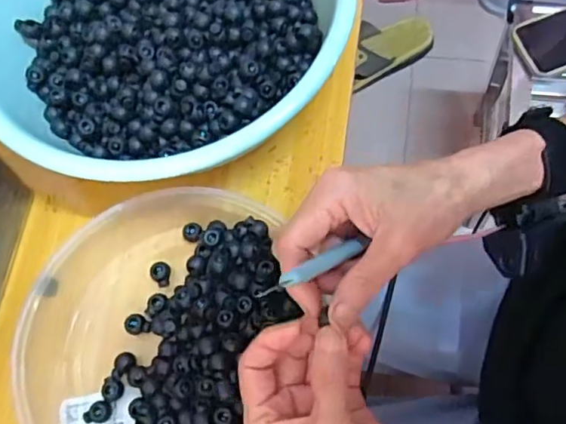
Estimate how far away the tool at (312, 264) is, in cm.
29.9
